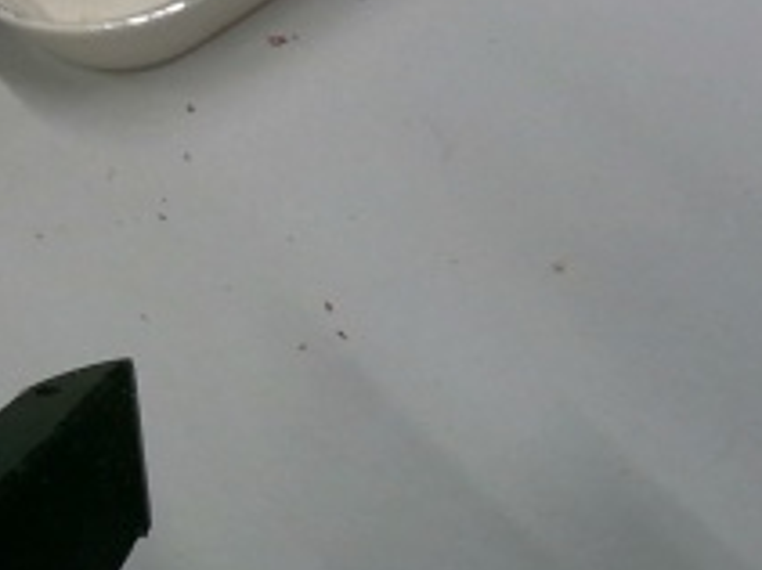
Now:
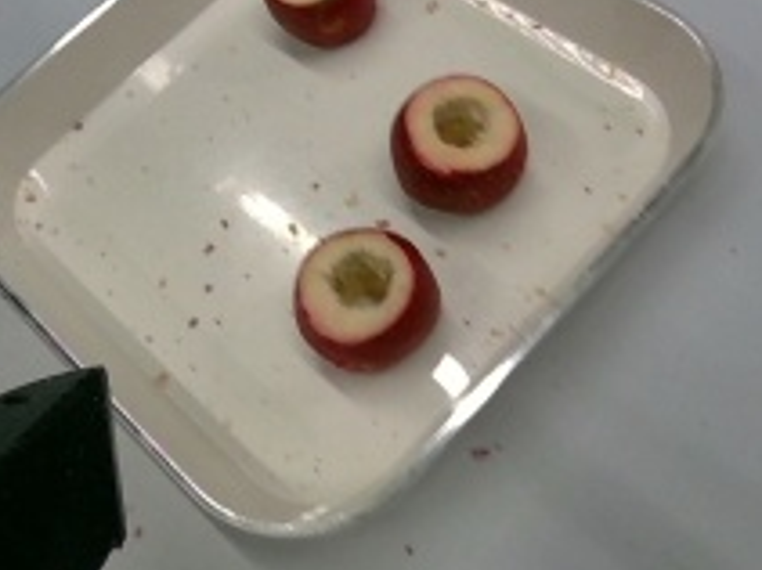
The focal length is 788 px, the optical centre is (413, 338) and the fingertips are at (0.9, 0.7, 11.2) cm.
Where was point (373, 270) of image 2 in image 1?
out of view
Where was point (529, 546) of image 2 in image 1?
[309, 116]
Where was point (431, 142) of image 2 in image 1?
out of view
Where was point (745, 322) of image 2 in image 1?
out of view
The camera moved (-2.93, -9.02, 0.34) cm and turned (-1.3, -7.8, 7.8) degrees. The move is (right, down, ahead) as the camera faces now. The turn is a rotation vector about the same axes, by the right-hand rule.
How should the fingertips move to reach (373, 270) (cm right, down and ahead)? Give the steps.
Same point in image 1: out of view, so can't triangulate
Depth ≈ 16.9 cm
Right of the camera = (x - centre x) × depth / focal length = (373 - 413) × 16.9 / 788 = -0.9 cm
Down from the camera = (y - centre y) × depth / focal length = (270 - 338) × 16.9 / 788 = -1.5 cm
From the fingertips = (right, down, depth) - fingertips = (-0.9, -1.5, 16.9) - (0.9, 0.7, 11.2) = (-1.8, -2.2, 5.7) cm
Would closing now pinch that exact spot? no
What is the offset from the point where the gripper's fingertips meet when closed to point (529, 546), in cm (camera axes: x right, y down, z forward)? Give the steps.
Same point in image 1: (309, 116)
Lens distortion: small
Without the rotation = (309, 116) rotated by (1.3, 7.8, -7.8) degrees = (386, 108)
Shift in y = 108 - 546 = -438 px
Pixels from centre = 108 - 338 = -230 px
Depth = (focal length × move down - pixels from centre × move ahead) / shift = (788 × (-9.02) - (-230) × 0.34) / (-438) = (-7107.76 - (-78.2)) / (-438) = -7029.56 / (-438) = 16.0 cm
Right of the camera = (x - centre x) × depth / focal length = (529 - 413) × 16.0 / 788 = 2.4 cm
Down from the camera = (y - centre y) × depth / focal length = (546 - 338) × 16.0 / 788 = 4.2 cm
From the fingertips = (right, down, depth) - fingertips = (2.4, 4.2, 16.0) - (0.9, 0.7, 11.2) = (1.5, 3.5, 4.8) cm
Would closing now pinch that exact spot? no
